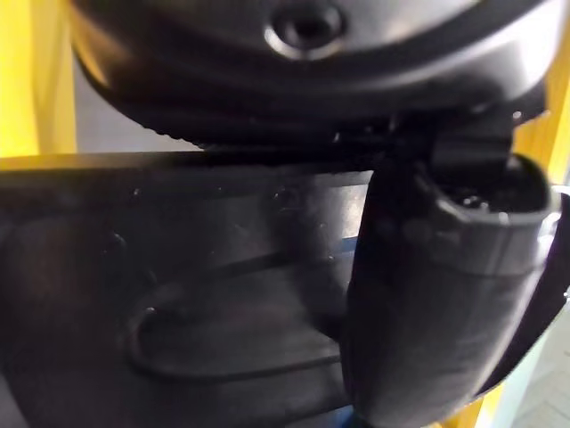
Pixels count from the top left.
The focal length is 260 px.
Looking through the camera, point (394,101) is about 4.7 cm away.
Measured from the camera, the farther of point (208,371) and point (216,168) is point (208,371).
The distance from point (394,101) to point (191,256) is 5.9 cm.
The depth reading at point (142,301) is 7.4 cm.
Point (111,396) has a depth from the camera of 8.3 cm.
